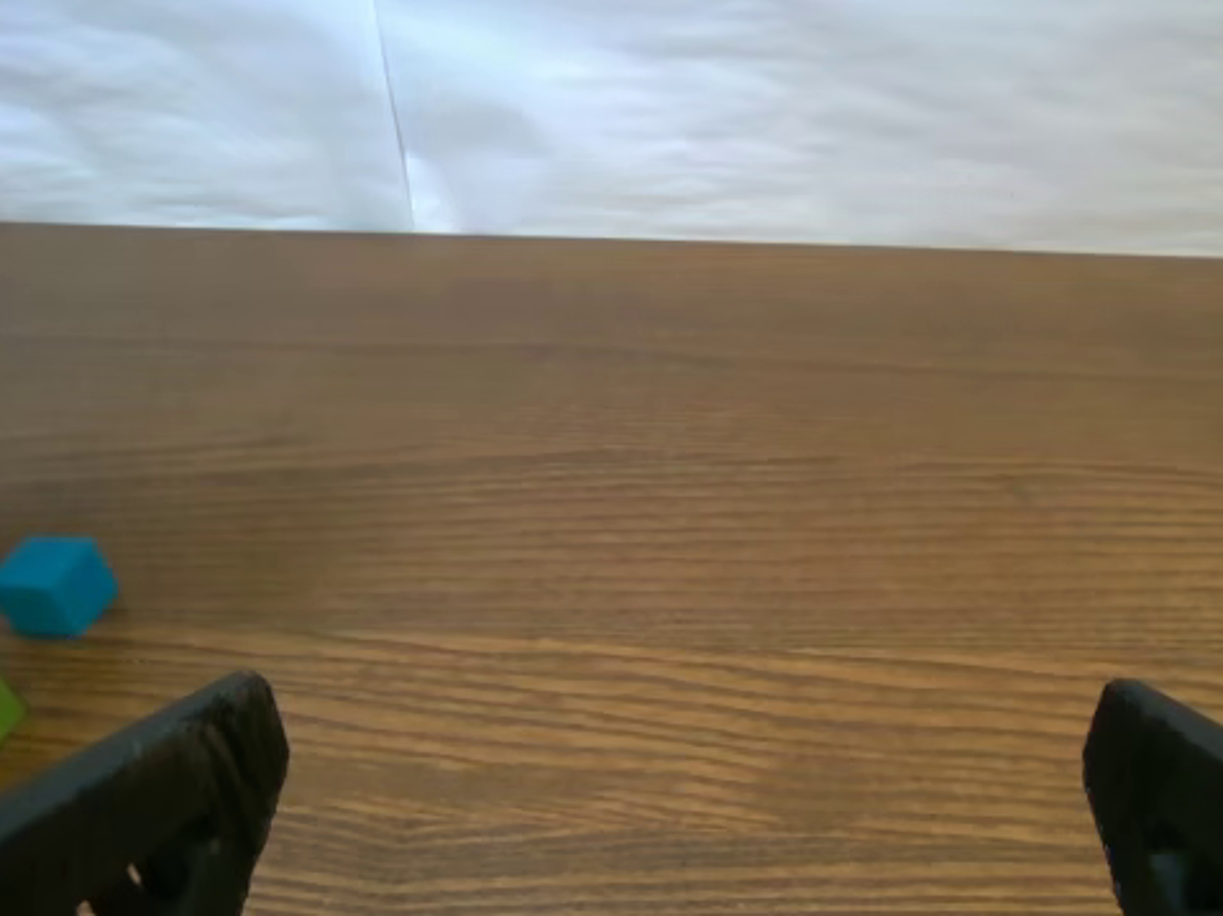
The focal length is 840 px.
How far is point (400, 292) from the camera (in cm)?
54.6
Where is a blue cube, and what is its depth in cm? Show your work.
Location: (52, 584)
Edge pixels: (17, 548), (91, 622)
Span in pixels = sqrt((91 - 17)^2 + (622 - 548)^2) = 105 px
Real span ≈ 3.8 cm
Depth = focal length * real span / span in pixels = 840 * 3.8 / 105 = 30.4 cm
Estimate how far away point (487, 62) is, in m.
0.554
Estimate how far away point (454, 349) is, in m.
0.487
